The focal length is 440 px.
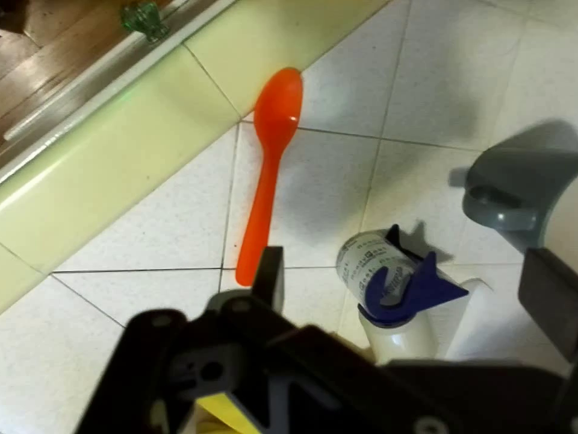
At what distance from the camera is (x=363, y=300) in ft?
1.03

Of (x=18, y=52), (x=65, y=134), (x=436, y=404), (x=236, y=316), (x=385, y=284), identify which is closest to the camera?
(x=436, y=404)

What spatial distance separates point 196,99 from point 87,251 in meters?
0.12

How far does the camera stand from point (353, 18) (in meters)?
0.29

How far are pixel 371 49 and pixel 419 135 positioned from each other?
79mm

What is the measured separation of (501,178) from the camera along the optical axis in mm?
332

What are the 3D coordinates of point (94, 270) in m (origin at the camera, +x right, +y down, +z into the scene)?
(-0.125, 0.035, 0.295)

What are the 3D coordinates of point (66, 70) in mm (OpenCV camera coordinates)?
(-504, -334, 1041)

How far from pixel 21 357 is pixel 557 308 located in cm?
31.3

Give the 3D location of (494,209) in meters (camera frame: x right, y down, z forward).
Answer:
(0.139, -0.005, 0.290)

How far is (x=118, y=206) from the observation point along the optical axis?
0.28 metres

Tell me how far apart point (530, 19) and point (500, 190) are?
0.457 feet

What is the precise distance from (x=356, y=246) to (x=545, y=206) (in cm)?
13.5

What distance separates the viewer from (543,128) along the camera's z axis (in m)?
0.38

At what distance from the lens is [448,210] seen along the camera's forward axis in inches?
14.93

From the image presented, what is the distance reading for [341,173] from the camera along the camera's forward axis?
1.081 feet

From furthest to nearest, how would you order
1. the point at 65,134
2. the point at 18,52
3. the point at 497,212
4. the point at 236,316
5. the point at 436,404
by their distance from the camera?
1. the point at 18,52
2. the point at 497,212
3. the point at 65,134
4. the point at 236,316
5. the point at 436,404

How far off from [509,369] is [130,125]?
23.7 cm

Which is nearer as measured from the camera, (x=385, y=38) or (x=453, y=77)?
(x=385, y=38)

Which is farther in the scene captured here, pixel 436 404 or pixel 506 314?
pixel 506 314

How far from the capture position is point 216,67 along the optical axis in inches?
10.55

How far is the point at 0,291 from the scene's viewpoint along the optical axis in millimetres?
272
